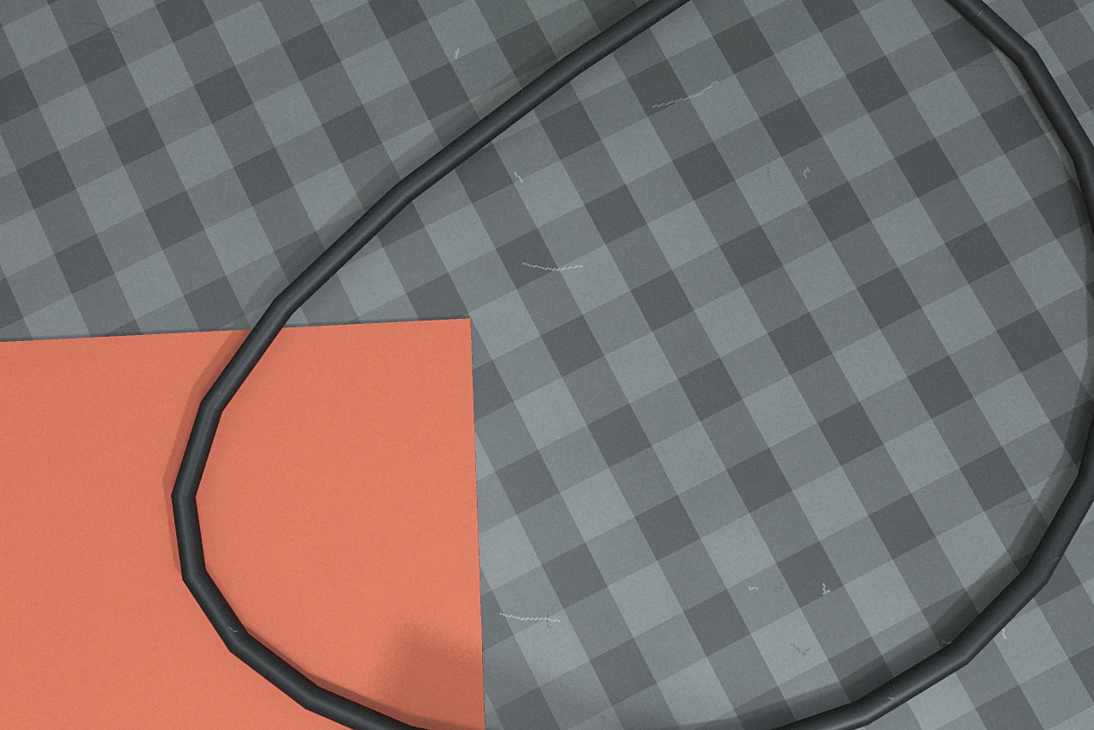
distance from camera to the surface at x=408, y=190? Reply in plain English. The surface at x=408, y=190 sits about 25.2 cm away.
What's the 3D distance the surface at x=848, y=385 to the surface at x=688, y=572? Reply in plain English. Approximately 5.0 cm.
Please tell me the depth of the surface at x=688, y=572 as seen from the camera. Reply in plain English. It's 24.2 cm away.
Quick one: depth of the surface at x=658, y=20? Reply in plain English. Approximately 25.9 cm.
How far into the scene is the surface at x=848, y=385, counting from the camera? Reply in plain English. Estimated at 24.8 cm.
